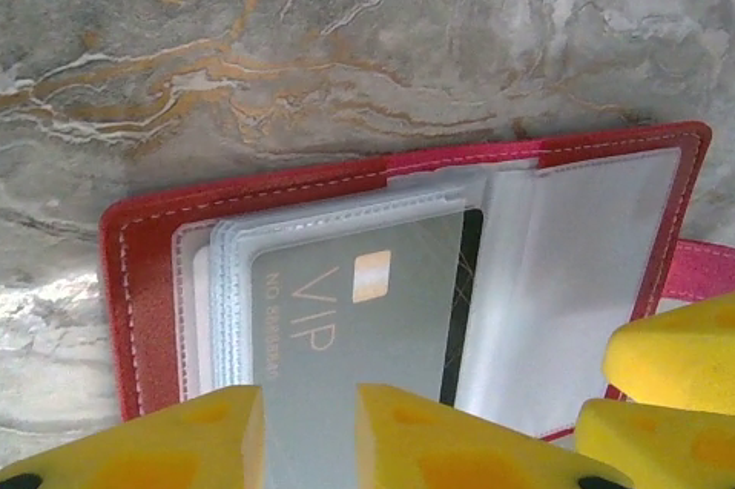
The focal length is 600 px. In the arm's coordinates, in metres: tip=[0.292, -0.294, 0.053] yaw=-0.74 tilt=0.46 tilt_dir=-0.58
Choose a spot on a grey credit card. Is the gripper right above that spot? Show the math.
Grey credit card: at (365, 305)
Going straight down, the gripper lands at: (245, 325)
Error right in the picture ≈ 0.027 m
Error up in the picture ≈ -0.003 m
Picture right, in the arm's axes = (cos(yaw), sin(yaw)) = (cos(-0.74), sin(-0.74)) = (0.738, -0.674)
Picture up, in the arm's axes = (-sin(yaw), cos(yaw)) = (0.674, 0.738)
Move = error right × picture right + error up × picture up = 0.027 × (0.738, -0.674) + (-0.003) × (0.674, 0.738) = (0.018, -0.020) m
Goal = tip + move = (0.292, -0.294) + (0.018, -0.020) = (0.310, -0.314) m
Length of the move = √(0.018² + (-0.020)²) = 0.027 m
Lined up (within 0.02 m)? 0.027 ≥ 0.02, so no
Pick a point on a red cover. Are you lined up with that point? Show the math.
Red cover: at (137, 229)
Going straight down, the gripper lands at: (245, 325)
Error right in the picture ≈ -0.017 m
Error up in the picture ≈ 0.021 m
Picture right, in the arm's axes = (cos(yaw), sin(yaw)) = (cos(-0.74), sin(-0.74)) = (0.738, -0.674)
Picture up, in the arm's axes = (-sin(yaw), cos(yaw)) = (0.674, 0.738)
Move = error right × picture right + error up × picture up = -0.017 × (0.738, -0.674) + 0.021 × (0.674, 0.738) = (0.002, 0.027) m
Goal = tip + move = (0.292, -0.294) + (0.002, 0.027) = (0.294, -0.267) m
Length of the move = √(0.002² + 0.027²) = 0.027 m
Lined up (within 0.02 m)? 0.027 ≥ 0.02, so no
